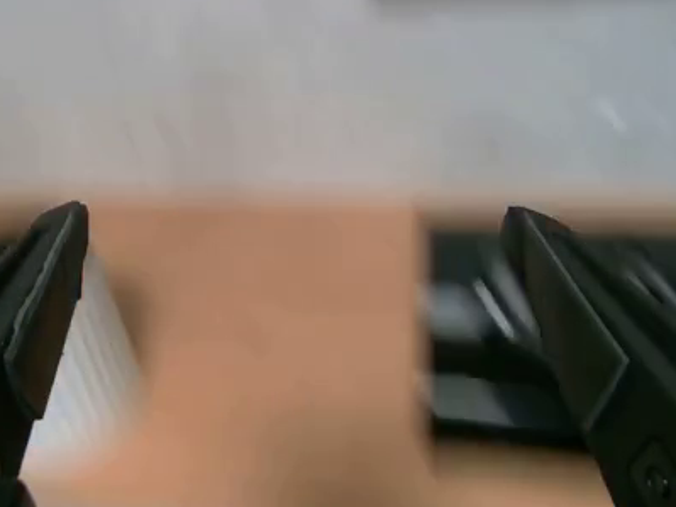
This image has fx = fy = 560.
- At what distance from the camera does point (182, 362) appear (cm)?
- Approximately 54.3 cm.
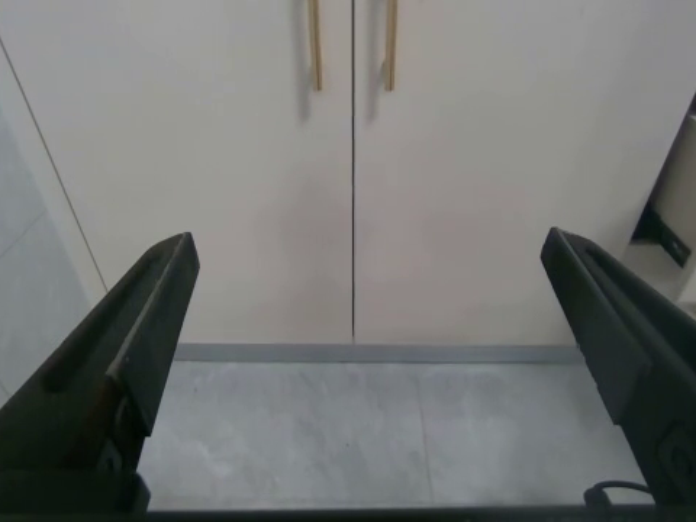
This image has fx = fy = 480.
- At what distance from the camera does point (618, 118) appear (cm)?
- Approximately 58.2 cm.
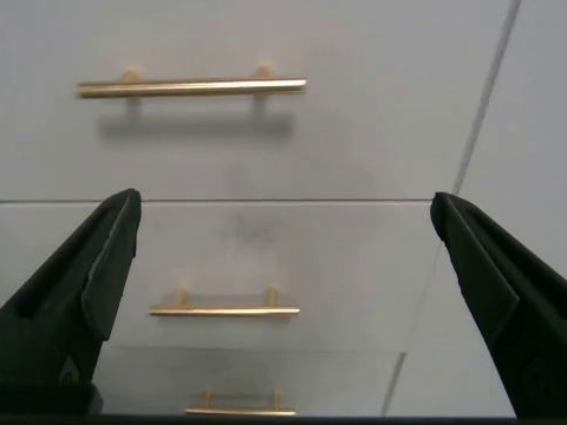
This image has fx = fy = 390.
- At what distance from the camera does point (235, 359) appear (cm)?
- Approximately 49.6 cm.
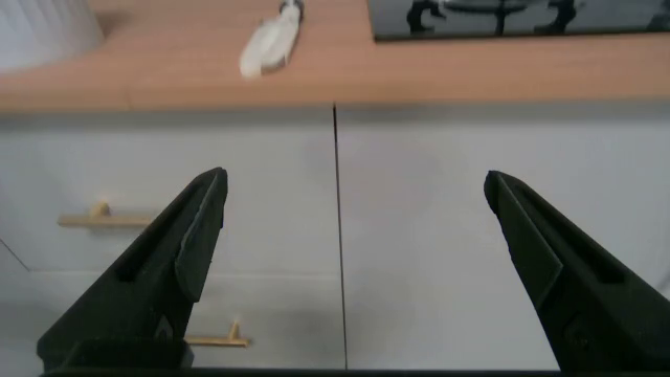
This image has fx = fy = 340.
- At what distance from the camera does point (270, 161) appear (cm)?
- Approximately 33.1 cm.
